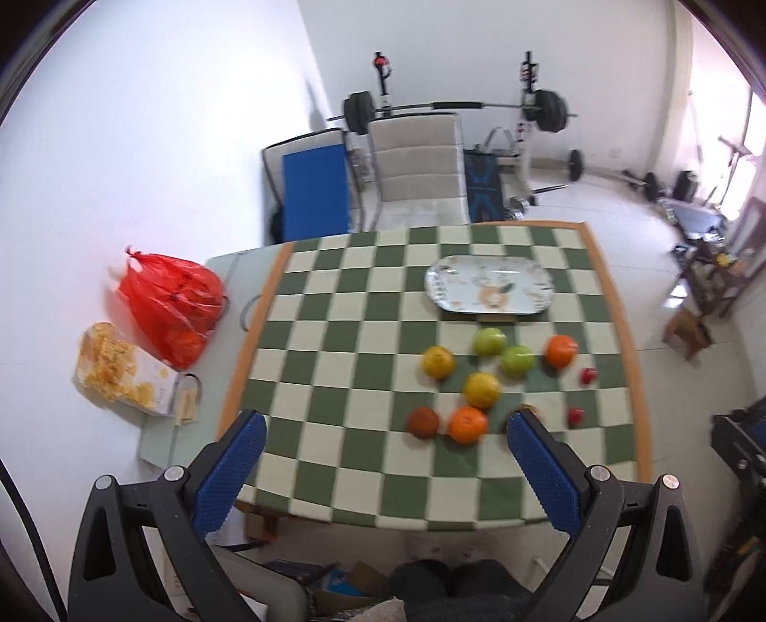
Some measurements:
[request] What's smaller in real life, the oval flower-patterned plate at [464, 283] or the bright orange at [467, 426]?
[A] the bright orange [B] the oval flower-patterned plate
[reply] [A] the bright orange
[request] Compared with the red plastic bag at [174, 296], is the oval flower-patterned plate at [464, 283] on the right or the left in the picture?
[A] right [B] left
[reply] [A] right
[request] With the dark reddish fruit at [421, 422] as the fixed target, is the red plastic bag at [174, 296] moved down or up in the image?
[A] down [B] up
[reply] [A] down
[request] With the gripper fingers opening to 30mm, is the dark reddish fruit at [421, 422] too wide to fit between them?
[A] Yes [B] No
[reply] [A] Yes
